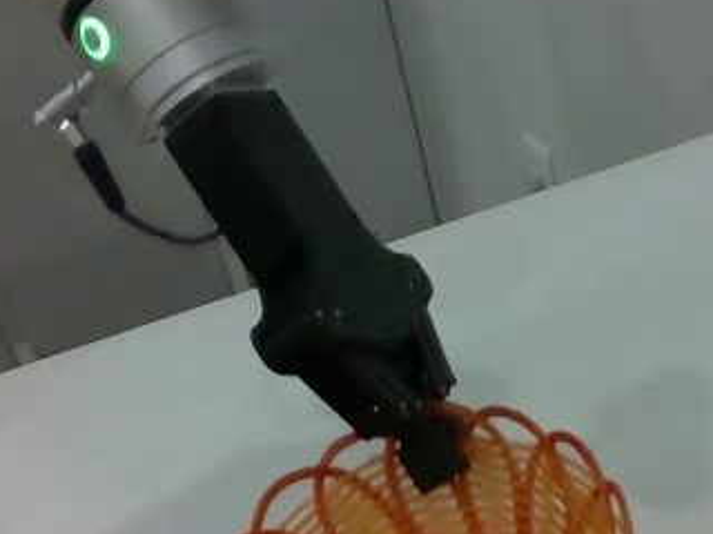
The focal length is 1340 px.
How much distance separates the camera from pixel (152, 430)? 0.683 m
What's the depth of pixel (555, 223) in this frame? 0.806 m
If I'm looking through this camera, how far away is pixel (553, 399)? 0.633 m
